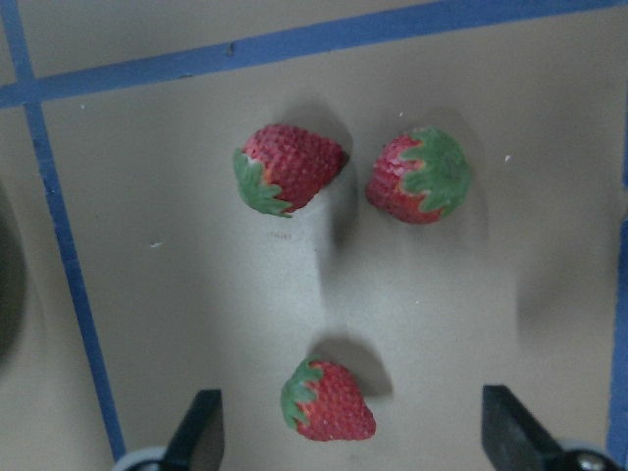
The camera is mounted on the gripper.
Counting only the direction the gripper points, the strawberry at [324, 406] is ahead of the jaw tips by 1 cm.
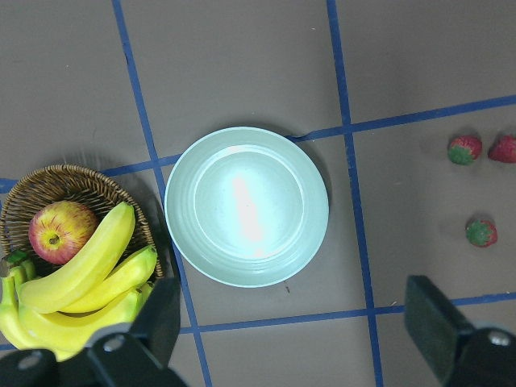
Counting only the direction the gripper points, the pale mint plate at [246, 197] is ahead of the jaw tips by 30 cm.
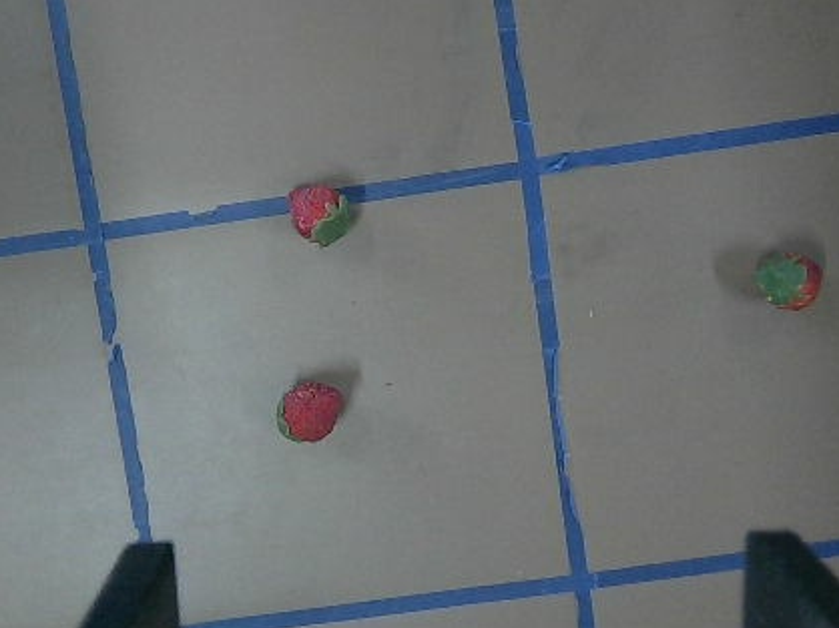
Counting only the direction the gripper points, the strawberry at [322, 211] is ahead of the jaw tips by 33 cm.
